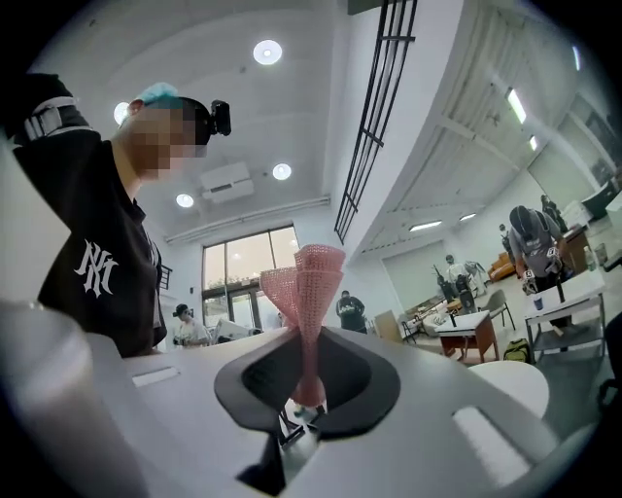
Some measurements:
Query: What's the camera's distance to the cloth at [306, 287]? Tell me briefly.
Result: Estimated at 0.10 m.
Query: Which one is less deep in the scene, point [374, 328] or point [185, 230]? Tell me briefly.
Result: Point [374, 328], it seems.
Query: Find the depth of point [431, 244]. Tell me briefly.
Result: 4.72 m or so.
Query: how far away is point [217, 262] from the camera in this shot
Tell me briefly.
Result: Around 4.35 m.
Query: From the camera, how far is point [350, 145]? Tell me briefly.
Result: Roughly 2.67 m from the viewpoint.
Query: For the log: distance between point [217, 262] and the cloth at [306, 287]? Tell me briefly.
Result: 5.24 m
